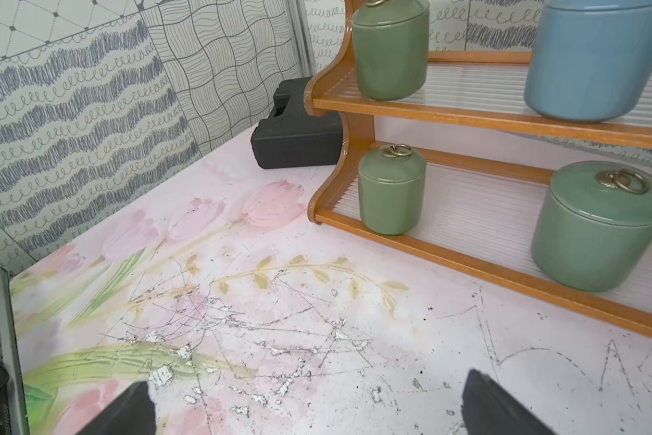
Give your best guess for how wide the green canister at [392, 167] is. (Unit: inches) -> 2.8
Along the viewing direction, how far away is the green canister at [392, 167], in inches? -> 13.7
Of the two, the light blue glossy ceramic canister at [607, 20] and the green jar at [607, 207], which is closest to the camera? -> light blue glossy ceramic canister
